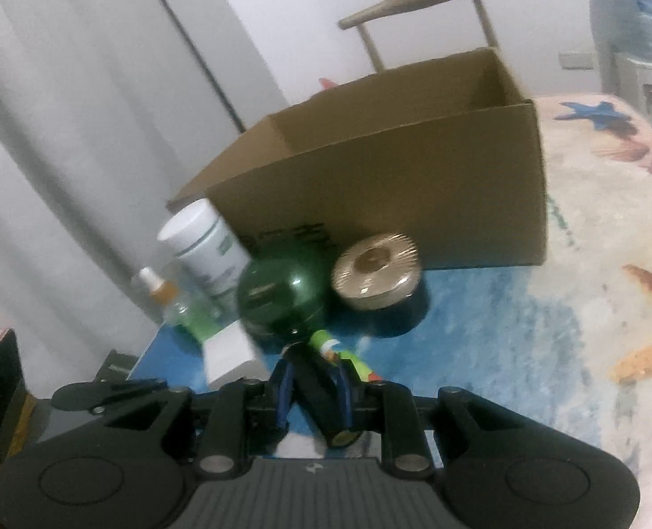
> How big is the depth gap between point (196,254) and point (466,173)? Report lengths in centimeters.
7.2
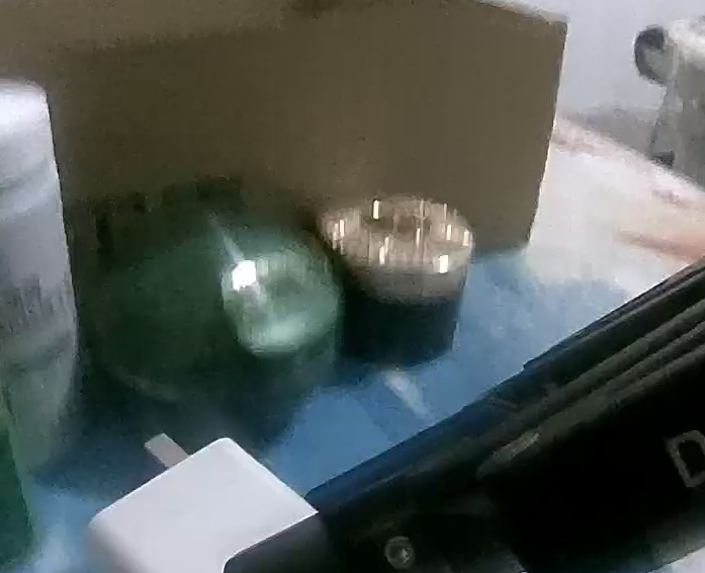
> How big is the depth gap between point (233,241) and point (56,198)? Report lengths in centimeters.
3.5
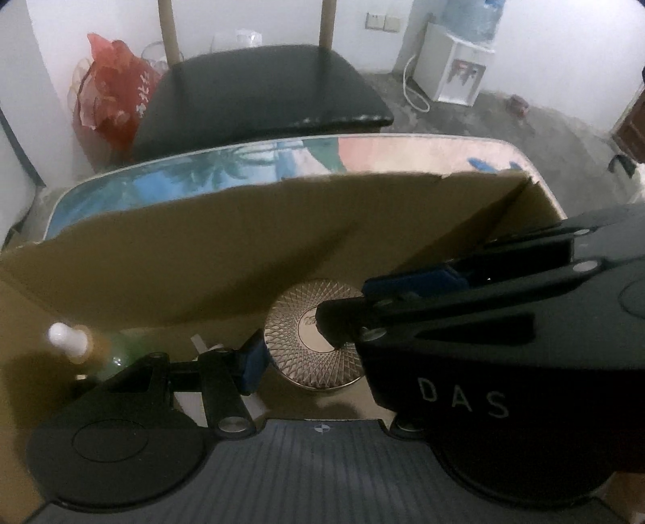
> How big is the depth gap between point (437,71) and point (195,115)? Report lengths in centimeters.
74.9
